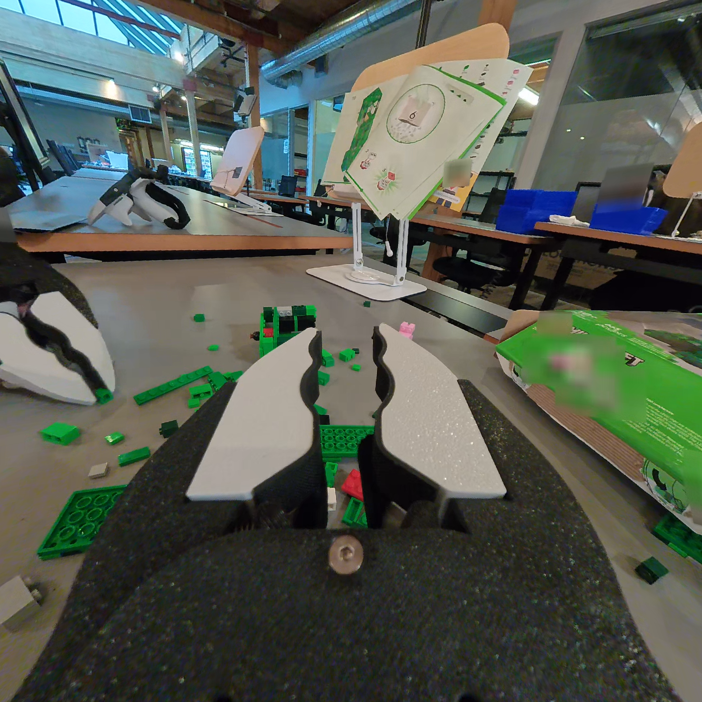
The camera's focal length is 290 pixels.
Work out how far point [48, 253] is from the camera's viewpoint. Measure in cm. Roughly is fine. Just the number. 52
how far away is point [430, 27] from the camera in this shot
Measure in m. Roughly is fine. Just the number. 3.60
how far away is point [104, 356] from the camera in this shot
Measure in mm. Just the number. 238
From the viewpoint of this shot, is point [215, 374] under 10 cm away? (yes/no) No
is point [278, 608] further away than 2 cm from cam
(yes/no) Yes
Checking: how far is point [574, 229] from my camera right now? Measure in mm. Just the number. 1306
